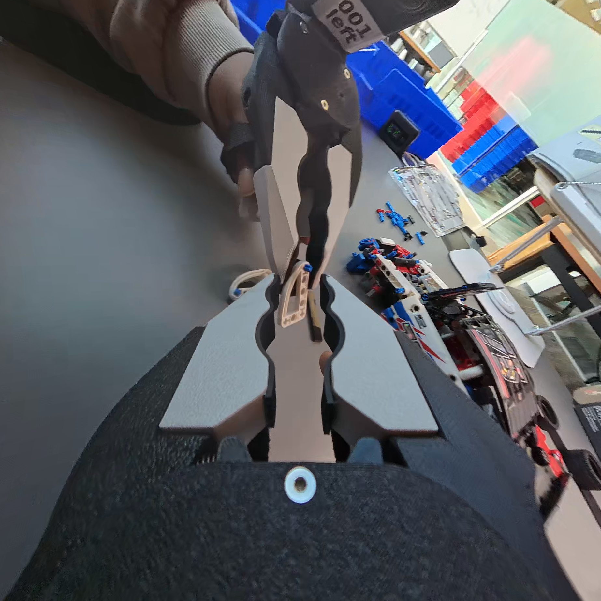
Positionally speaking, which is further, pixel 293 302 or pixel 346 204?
pixel 293 302

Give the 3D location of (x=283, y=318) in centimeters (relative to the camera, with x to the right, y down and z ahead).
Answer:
(-1.0, 1.1, 15.9)

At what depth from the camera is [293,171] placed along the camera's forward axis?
15.0cm

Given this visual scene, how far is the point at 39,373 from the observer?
0.402 ft

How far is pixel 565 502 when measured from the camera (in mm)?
288

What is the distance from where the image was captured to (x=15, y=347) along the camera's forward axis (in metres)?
0.122

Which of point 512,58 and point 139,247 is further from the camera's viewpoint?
point 512,58

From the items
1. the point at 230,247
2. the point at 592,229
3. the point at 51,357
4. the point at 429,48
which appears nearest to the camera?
the point at 51,357

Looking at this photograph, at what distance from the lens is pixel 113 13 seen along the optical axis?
0.188 metres

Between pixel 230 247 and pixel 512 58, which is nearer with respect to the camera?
pixel 230 247

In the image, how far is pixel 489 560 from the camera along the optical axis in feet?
0.134

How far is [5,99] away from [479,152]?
217.26 inches

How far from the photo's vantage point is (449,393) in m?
0.071

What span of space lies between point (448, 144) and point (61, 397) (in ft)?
19.481

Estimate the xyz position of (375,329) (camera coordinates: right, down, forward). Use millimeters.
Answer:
(27, 10, 94)

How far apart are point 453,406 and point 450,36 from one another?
354.5 centimetres

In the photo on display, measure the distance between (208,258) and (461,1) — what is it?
341.9 centimetres

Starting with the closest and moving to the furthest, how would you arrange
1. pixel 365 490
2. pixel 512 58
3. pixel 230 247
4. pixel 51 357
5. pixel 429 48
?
1. pixel 365 490
2. pixel 51 357
3. pixel 230 247
4. pixel 429 48
5. pixel 512 58

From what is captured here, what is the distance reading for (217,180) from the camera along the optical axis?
0.250 metres

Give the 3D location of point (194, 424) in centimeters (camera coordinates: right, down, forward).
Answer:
(-2.6, 3.0, 6.4)

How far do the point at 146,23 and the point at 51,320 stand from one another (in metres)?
0.213

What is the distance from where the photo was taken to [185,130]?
10.23 inches

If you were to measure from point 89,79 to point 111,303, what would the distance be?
0.208m
